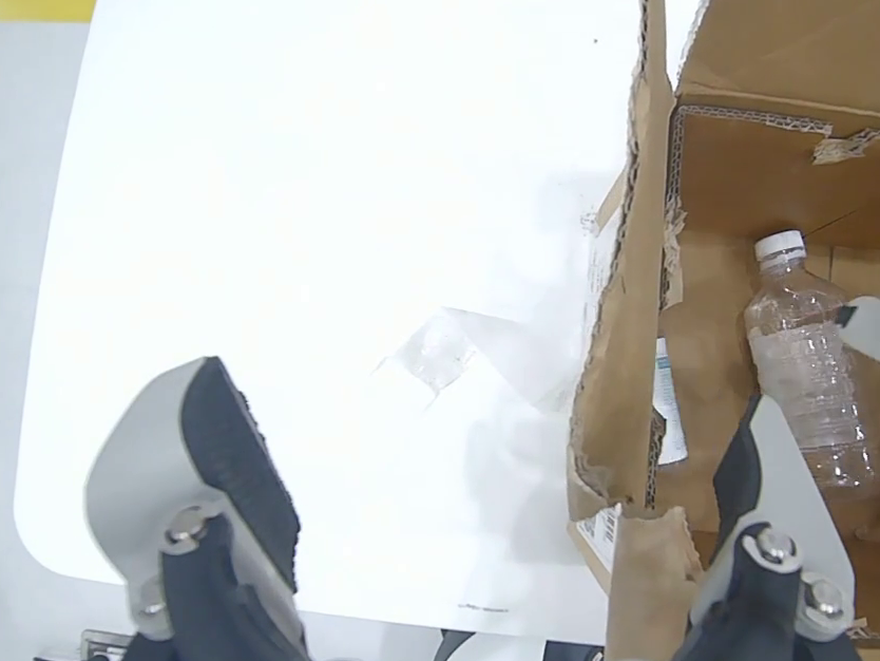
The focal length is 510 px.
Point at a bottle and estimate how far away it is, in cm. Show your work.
Location: (804, 367)
Edge pixels: (779, 233), (835, 495)
Apparent span = √((835 - 779)² + (495 - 233)²) = 268 px
True span ≈ 18.6 cm
Distance = focal length × true span / apparent span = 510 × 18.6 / 268 = 35.4 cm
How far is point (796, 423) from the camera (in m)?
0.34
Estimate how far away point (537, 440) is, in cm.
37.3
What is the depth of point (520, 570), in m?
0.37
